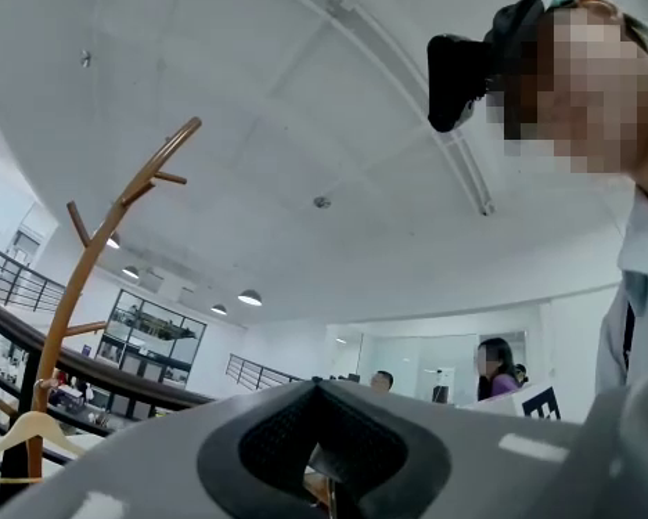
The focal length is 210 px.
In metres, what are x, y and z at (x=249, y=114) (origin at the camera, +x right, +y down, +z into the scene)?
(-0.845, -1.726, 2.131)

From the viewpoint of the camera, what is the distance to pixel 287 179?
287.3cm

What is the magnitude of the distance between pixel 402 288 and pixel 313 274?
6.969 feet

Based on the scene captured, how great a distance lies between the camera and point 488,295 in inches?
91.43

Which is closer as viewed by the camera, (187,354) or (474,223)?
(474,223)

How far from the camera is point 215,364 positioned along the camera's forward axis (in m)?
5.847

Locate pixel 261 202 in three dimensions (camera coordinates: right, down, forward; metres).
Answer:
(-1.027, -0.946, 3.313)

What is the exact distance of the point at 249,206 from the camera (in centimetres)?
342.4

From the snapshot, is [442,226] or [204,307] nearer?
[442,226]

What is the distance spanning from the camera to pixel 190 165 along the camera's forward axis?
2.819 m

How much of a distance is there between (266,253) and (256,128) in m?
2.668

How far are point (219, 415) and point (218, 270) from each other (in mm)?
6017

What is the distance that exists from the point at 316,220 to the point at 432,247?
1.967 metres

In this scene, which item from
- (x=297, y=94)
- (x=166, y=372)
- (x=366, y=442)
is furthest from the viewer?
(x=166, y=372)

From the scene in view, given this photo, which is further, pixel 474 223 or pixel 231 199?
pixel 231 199

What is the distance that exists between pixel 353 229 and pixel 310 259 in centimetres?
132.7

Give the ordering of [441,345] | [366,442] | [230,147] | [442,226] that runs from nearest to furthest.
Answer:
[366,442]
[230,147]
[442,226]
[441,345]

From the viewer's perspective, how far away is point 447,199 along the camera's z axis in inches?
103.29

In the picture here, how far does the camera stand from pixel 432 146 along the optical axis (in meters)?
2.085

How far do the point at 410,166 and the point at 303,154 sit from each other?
4.319ft

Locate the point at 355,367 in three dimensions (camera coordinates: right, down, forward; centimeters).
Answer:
(73.9, 249.1, 441.3)

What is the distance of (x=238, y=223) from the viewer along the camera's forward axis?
3798 mm

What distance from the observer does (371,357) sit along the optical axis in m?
4.626
